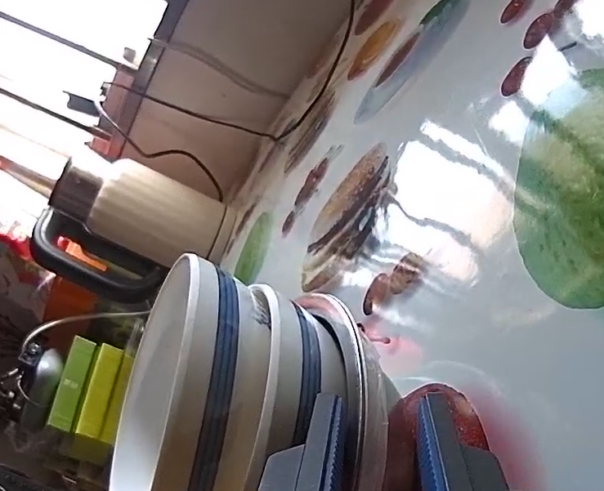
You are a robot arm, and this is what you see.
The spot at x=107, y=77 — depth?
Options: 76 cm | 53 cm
76 cm
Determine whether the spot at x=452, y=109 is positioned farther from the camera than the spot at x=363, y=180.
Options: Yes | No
No
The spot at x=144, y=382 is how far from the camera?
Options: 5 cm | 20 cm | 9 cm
20 cm
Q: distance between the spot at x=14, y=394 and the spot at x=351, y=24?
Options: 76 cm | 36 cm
76 cm
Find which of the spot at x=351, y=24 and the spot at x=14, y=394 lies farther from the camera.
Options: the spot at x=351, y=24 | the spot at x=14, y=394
the spot at x=14, y=394
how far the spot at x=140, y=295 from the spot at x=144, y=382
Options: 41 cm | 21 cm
41 cm
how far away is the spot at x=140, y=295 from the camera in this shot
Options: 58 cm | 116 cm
58 cm
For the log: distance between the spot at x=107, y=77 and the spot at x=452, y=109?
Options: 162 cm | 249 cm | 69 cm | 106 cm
69 cm
